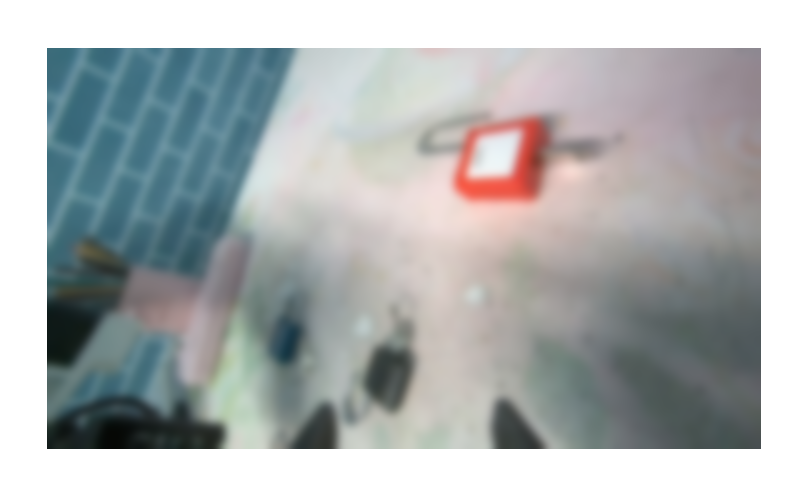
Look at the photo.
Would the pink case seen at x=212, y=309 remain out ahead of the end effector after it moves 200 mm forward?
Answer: Yes.
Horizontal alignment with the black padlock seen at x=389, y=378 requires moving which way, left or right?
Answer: Left.
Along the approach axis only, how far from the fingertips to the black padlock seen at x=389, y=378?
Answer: About 69 mm.
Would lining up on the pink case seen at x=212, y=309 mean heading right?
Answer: No.
